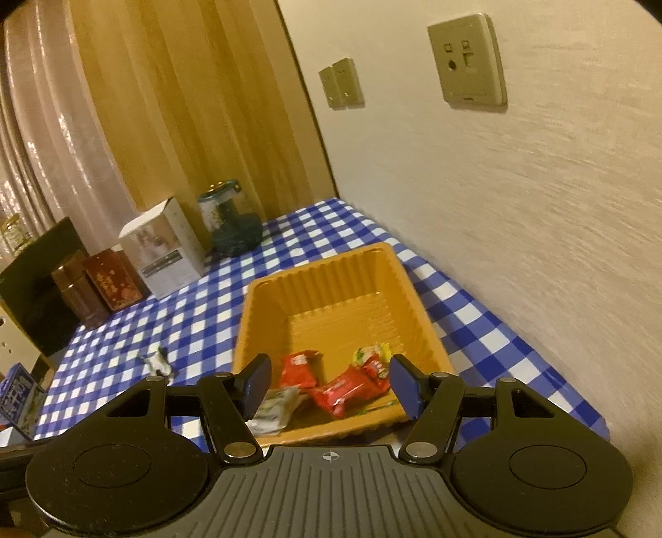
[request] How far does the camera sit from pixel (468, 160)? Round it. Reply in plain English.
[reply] I'd estimate 11 inches.
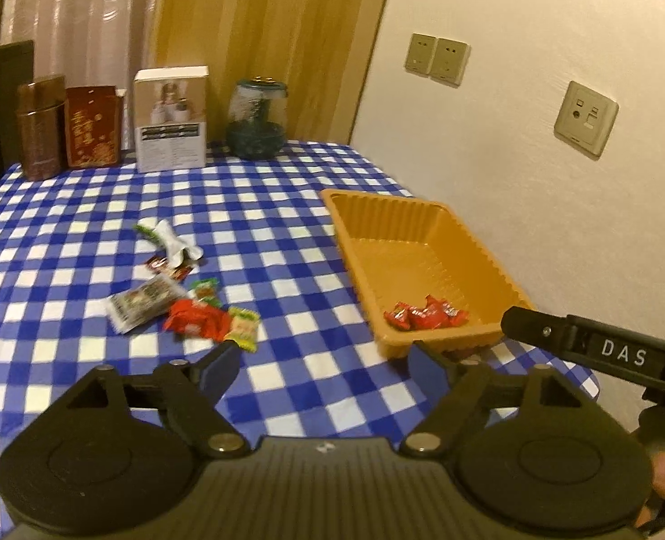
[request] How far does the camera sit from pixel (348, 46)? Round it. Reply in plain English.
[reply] I'd estimate 27 inches.
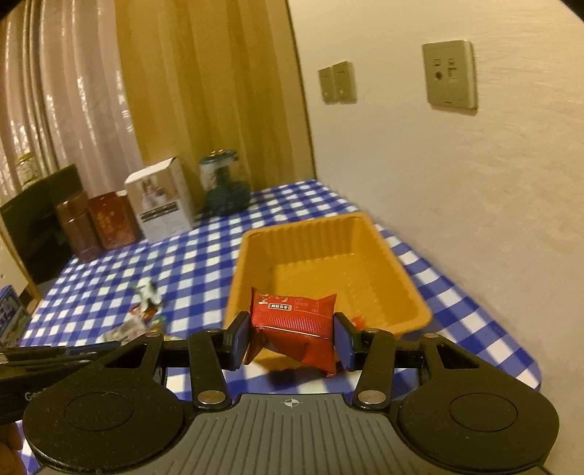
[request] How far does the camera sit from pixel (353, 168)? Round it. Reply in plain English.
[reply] I'd estimate 23 inches.
